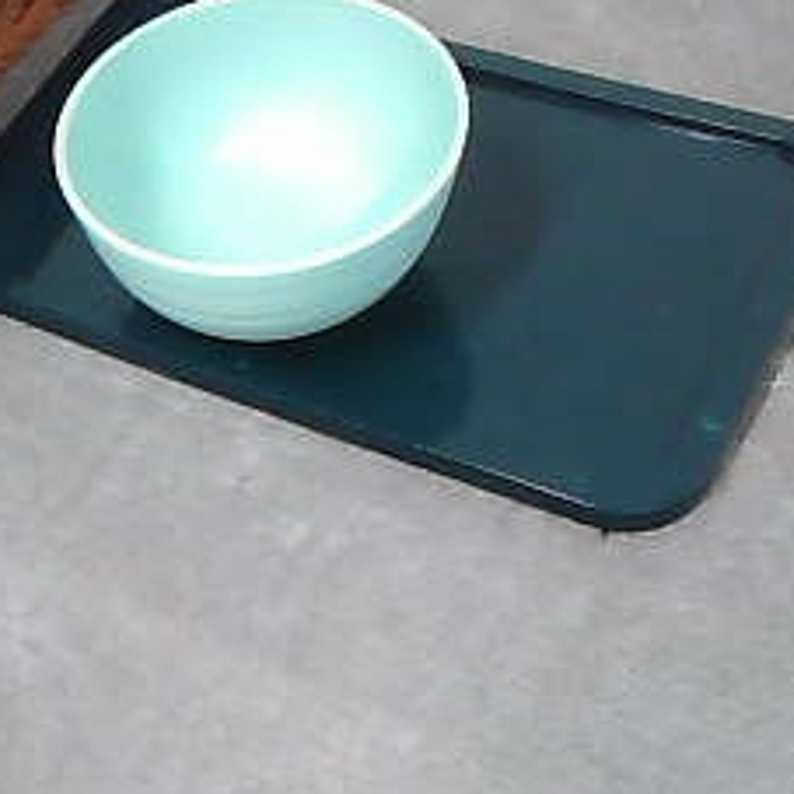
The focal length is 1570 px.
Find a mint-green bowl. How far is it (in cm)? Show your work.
Position in the image: (260, 148)
Edges: (102, 255), (450, 53)
Span in pixels = √((450 − 102)² + (255 − 53)²) = 402 px
Real span ≈ 12.1 cm
Depth = focal length × real span / span in pixels = 1570 × 12.1 / 402 = 47.3 cm
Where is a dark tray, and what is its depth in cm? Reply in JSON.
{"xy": [571, 358], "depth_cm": 46.7}
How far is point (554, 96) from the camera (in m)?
0.527
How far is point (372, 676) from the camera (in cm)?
42.3
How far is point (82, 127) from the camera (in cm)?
47.1
